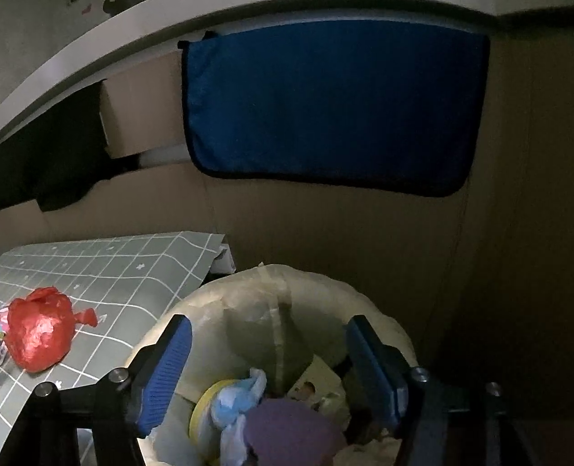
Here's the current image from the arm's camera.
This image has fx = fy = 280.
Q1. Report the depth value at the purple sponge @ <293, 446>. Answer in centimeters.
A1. Looks like 16.7 cm.

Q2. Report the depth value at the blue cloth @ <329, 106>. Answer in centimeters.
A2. Looks like 28.9 cm.

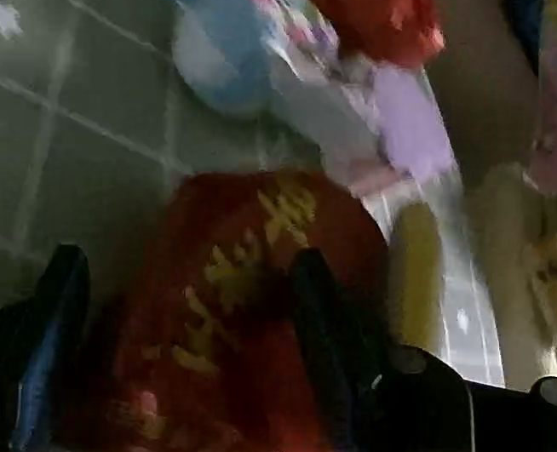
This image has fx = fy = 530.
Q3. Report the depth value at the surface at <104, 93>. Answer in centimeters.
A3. Looks like 16.5 cm.

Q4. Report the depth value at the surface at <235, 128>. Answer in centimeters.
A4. Looks like 21.2 cm.

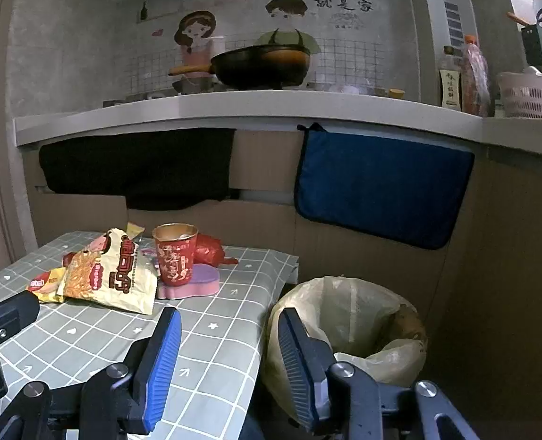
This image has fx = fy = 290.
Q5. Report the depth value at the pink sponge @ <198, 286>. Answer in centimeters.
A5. Looks like 45.4 cm.

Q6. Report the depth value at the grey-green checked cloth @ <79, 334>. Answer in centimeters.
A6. Looks like 32.3 cm.

